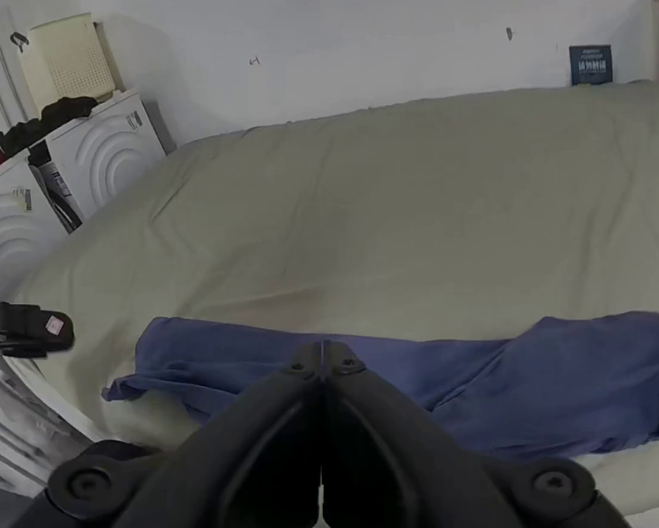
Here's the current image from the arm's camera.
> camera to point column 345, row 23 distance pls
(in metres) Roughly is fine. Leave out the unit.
0.99
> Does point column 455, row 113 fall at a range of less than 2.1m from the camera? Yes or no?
Yes.
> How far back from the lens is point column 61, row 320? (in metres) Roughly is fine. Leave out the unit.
0.32
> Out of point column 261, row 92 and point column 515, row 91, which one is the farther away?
point column 261, row 92
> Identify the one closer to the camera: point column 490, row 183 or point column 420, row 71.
point column 490, row 183
